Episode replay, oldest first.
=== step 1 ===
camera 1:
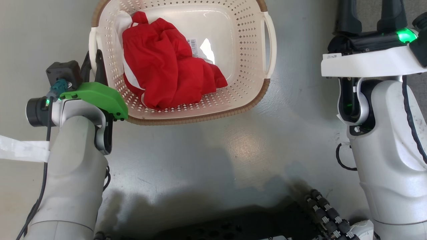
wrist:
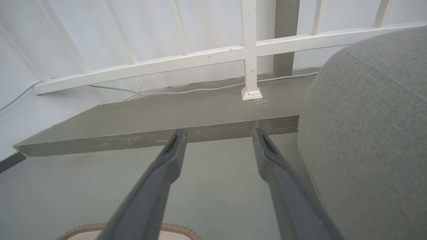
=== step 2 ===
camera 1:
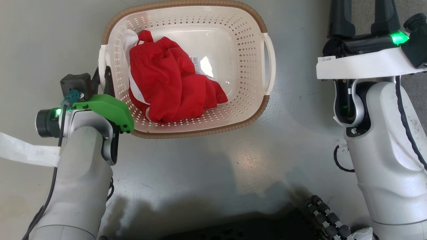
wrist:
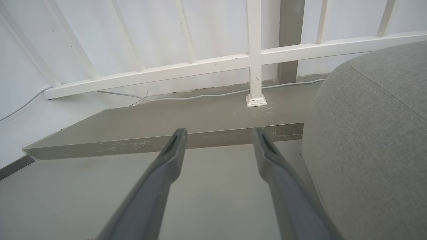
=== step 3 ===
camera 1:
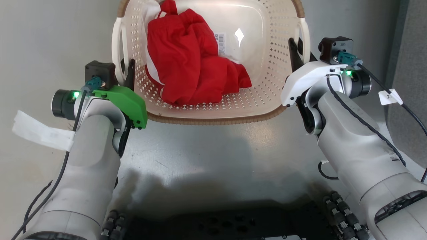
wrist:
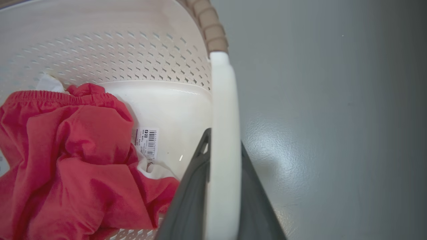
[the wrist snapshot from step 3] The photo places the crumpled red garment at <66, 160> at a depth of 0.145m.
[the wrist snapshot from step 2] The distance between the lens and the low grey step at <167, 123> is 0.622m.
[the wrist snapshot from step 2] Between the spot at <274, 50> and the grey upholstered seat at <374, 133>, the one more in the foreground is the grey upholstered seat at <374, 133>.
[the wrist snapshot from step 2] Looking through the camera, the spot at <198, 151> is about 0.579m away.
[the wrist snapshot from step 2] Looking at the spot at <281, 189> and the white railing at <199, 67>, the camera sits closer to the spot at <281, 189>.
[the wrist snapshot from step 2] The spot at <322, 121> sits 0.273m from the camera.
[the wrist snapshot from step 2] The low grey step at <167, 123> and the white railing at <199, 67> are 0.244m apart.
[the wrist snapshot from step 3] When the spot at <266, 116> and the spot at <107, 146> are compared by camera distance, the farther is the spot at <266, 116>.
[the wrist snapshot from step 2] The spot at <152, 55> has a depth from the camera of 0.773m.
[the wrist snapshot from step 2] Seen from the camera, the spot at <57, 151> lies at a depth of 0.660m.
